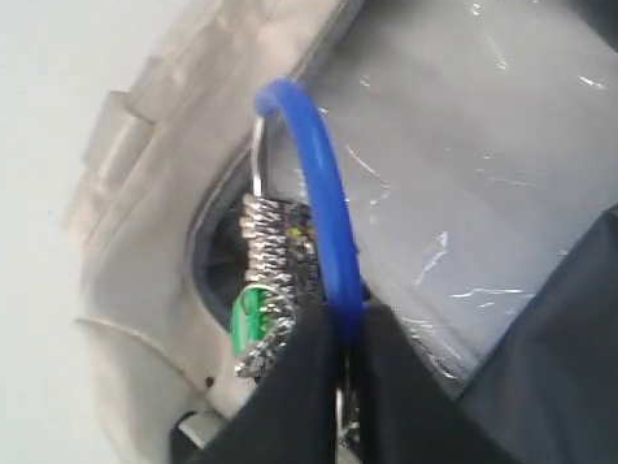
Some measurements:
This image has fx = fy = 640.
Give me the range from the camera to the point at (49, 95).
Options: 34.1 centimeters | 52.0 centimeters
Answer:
52.0 centimeters
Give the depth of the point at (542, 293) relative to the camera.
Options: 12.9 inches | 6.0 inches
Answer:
12.9 inches
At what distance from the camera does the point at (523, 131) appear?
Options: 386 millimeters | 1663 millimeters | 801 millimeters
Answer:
386 millimeters
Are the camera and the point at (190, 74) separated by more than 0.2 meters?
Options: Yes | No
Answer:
Yes
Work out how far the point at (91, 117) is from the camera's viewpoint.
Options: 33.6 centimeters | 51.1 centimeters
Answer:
51.1 centimeters
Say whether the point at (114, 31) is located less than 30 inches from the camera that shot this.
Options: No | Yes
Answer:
Yes
